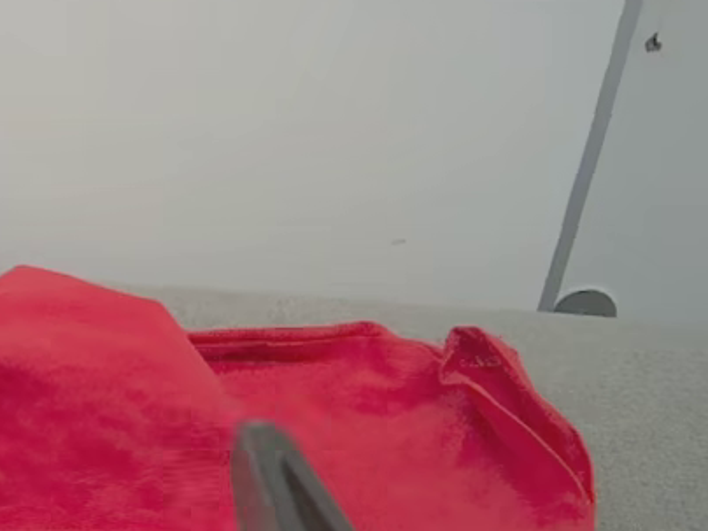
depth at the garment at (67, 438): 9.1 inches
the surface at (63, 507) depth value: 8.9 inches
the surface at (63, 507) ↔ the garment at (67, 438) distance: 0.8 inches
nearest to cam (the surface at (141, 402)|the surface at (384, 370)): the surface at (141, 402)
the surface at (141, 402) to the surface at (649, 265) straight line: 22.4 inches
the surface at (81, 134) distance to camera: 23.6 inches
